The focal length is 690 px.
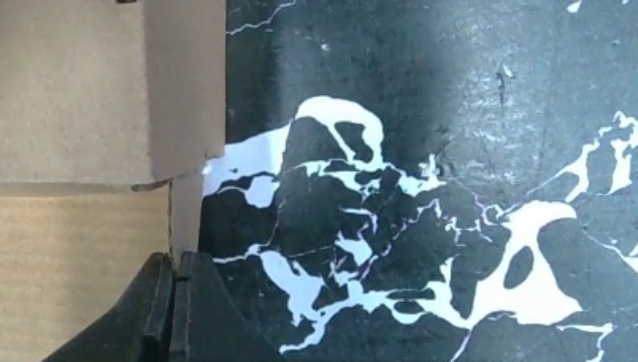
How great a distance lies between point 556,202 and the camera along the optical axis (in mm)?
156

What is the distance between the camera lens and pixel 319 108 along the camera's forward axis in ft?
0.520

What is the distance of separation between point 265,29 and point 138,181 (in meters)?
0.060

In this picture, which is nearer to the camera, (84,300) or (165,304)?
(165,304)

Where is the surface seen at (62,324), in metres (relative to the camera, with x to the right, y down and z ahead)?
(-0.059, 0.033, 0.151)

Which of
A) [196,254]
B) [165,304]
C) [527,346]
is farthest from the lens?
[527,346]

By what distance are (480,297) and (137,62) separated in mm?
94

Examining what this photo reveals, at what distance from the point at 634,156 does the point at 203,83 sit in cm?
9.1

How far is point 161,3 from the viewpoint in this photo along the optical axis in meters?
0.117

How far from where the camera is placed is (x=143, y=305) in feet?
0.346

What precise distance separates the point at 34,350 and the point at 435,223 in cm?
9.7

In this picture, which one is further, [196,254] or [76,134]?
[196,254]

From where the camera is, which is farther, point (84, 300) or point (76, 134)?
point (84, 300)

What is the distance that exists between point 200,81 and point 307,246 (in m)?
0.048

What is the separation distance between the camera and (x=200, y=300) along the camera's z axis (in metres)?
0.109

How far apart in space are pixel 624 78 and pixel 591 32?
0.038 ft

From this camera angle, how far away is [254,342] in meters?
0.093

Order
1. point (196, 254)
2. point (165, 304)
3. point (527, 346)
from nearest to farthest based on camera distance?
point (165, 304)
point (196, 254)
point (527, 346)

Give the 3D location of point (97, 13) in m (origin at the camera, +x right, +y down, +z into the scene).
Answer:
(-0.037, -0.028, 0.110)

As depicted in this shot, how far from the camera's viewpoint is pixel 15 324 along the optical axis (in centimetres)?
15.1

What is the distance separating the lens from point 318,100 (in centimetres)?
15.8

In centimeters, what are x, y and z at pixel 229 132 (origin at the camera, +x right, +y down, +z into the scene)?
(-2.2, -1.1, 16.1)

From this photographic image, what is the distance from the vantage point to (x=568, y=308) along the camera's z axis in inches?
6.26
